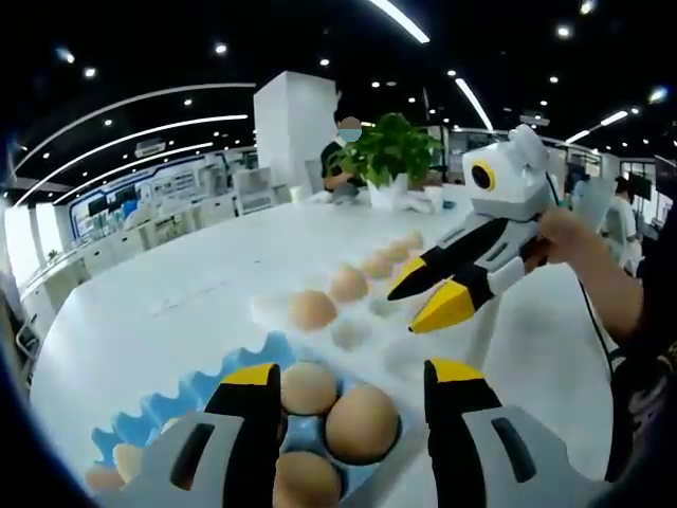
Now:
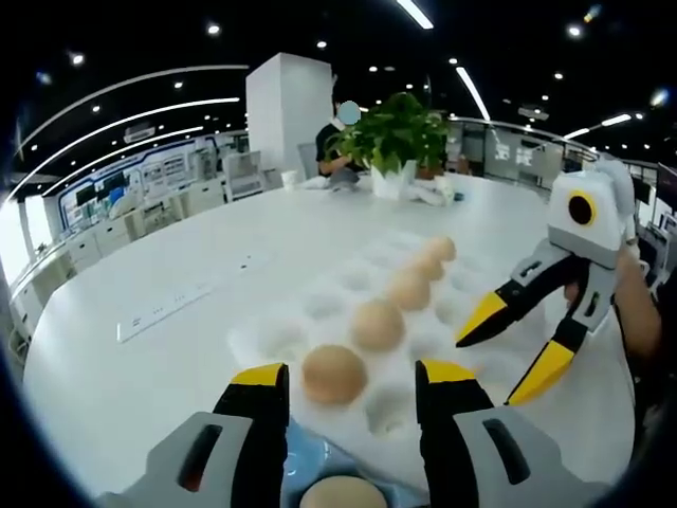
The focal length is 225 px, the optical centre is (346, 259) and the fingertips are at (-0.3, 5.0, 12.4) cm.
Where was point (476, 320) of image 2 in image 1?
[401, 278]
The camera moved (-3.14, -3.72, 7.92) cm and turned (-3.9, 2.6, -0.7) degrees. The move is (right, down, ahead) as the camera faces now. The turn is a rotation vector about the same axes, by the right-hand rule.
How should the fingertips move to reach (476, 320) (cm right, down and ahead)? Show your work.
Match in image 1: (401, 278)
Lens distortion: too large to triangulate
Depth by eye: about 13.7 cm
Right of the camera: about 9.2 cm
Down from the camera: about 4.3 cm
Offset = (right, down, depth) - fingertips = (9.2, 4.3, 13.7) - (-0.3, 5.0, 12.4) = (9.5, -0.7, 1.3) cm
Between the fingers? no
